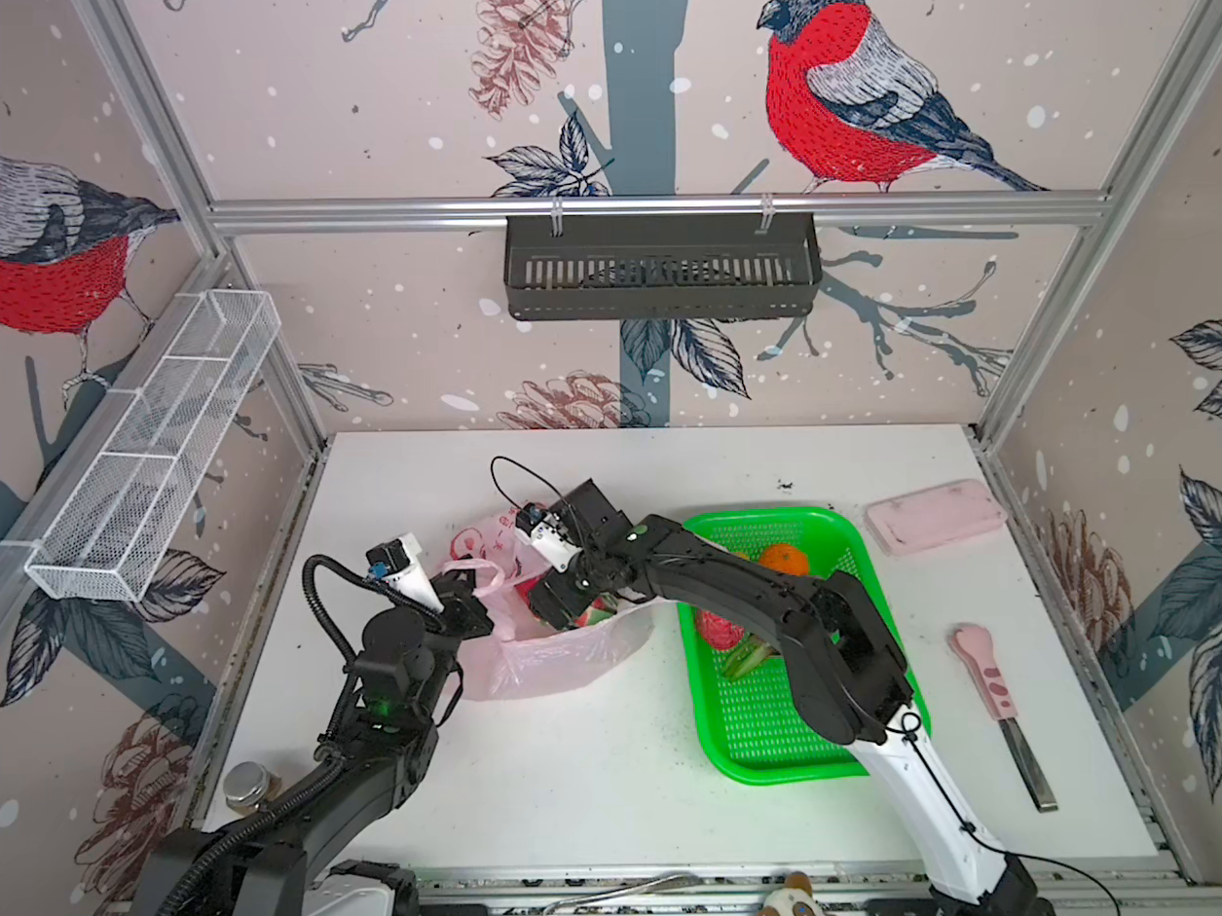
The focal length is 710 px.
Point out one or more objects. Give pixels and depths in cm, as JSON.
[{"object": "white wire mesh shelf", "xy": [122, 524], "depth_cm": 72.7}, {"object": "metal tongs", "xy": [563, 913], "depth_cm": 77.4}]
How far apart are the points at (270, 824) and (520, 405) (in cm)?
86.5
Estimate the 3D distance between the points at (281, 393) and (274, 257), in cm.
24.7
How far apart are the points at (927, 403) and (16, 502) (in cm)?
127.2
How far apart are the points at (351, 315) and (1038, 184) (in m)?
1.013
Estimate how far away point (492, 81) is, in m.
0.876
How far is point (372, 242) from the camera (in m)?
1.033
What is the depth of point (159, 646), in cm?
88.0
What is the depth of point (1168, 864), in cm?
81.7
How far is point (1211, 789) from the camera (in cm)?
81.1
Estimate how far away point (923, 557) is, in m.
1.087
